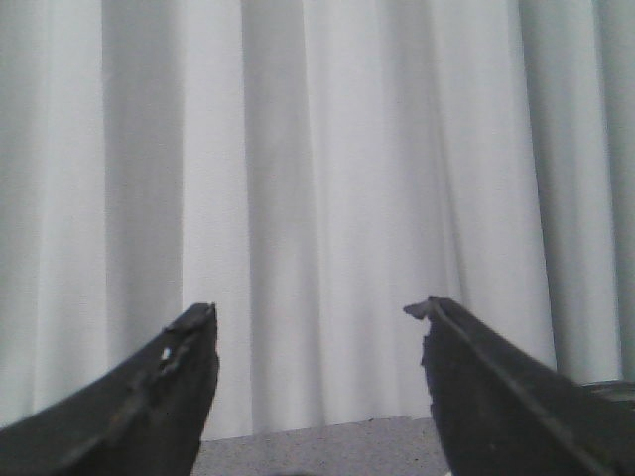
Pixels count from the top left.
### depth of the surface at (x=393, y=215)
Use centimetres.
64.4 centimetres

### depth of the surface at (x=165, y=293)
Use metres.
0.651 metres

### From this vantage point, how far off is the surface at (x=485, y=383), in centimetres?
7.8 centimetres

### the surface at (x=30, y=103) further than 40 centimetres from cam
Yes

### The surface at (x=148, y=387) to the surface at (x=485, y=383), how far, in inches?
2.1 inches

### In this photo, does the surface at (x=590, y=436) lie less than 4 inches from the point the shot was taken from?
Yes

